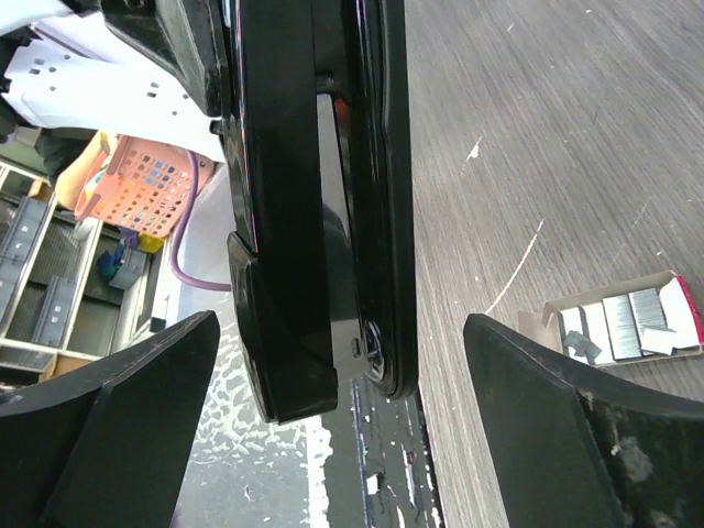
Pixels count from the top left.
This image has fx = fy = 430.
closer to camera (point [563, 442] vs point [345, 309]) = point [563, 442]
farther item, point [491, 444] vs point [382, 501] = point [382, 501]
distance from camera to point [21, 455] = 6cm
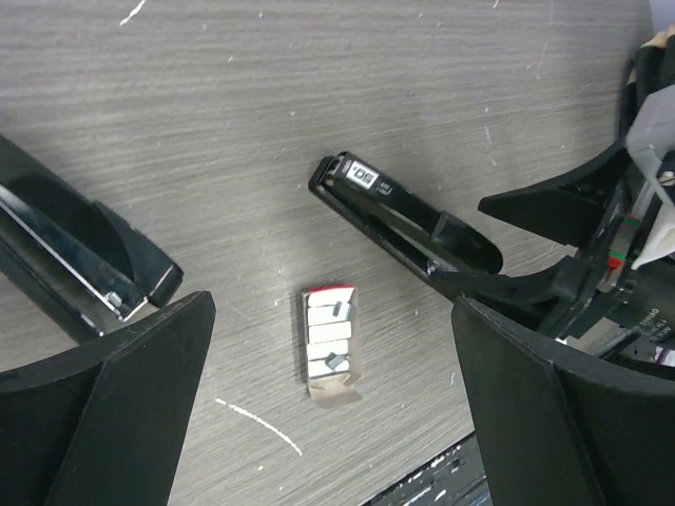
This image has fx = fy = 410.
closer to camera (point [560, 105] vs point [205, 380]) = point [205, 380]
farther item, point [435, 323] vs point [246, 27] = point [435, 323]
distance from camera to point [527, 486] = 9cm
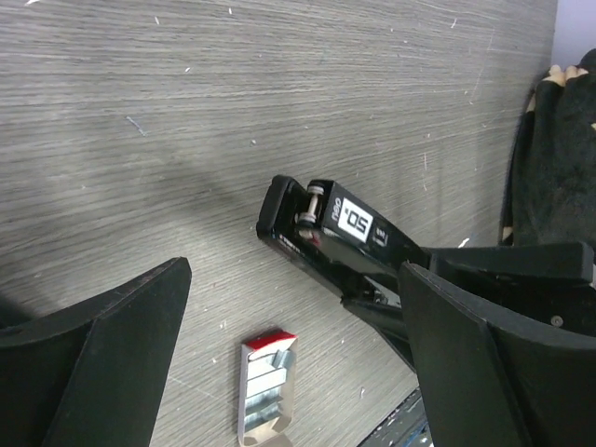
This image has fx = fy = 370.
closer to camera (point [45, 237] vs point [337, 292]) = point [45, 237]
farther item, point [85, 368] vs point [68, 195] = point [68, 195]
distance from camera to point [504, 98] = 47cm
